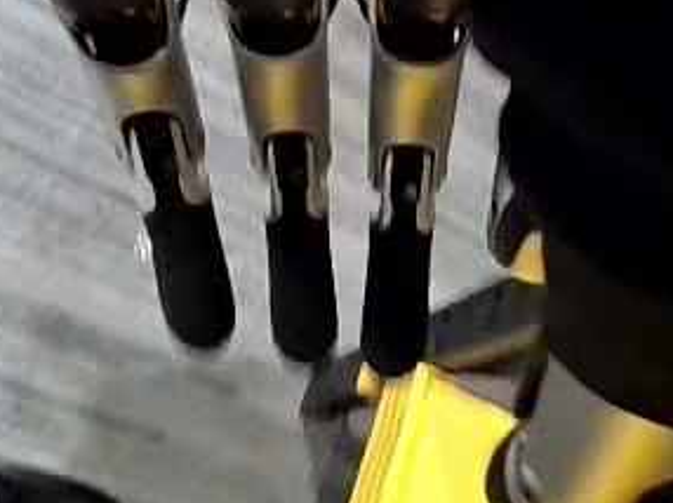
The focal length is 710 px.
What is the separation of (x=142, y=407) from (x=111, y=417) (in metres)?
0.03

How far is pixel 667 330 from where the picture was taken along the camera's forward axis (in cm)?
9.9

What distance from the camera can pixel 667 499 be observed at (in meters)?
0.14

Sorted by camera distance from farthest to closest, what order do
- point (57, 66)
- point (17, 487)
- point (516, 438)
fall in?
1. point (57, 66)
2. point (17, 487)
3. point (516, 438)

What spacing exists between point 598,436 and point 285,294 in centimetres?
7.9

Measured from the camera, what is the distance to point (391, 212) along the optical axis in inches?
6.16

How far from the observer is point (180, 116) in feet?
0.47

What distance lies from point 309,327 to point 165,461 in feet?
1.51

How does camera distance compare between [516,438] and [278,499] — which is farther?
[278,499]

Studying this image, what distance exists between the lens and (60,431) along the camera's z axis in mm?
565

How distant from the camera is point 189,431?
0.60 m

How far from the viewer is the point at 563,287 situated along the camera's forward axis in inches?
4.27

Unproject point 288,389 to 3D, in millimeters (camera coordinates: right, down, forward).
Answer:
(-45, 128, 654)

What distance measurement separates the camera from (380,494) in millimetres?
435

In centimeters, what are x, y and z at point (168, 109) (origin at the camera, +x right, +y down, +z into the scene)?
(-3.0, -2.5, 13.9)

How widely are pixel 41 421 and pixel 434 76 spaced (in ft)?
1.72

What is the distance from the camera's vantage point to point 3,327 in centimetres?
58.7

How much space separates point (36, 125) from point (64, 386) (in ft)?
0.78

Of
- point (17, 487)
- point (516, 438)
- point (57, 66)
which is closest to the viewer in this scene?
point (516, 438)

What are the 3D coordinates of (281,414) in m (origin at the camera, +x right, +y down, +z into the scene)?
(-0.051, 0.149, 0.638)

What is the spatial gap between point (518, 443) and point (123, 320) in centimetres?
50.4

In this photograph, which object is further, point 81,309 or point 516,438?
point 81,309

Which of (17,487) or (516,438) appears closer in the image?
(516,438)
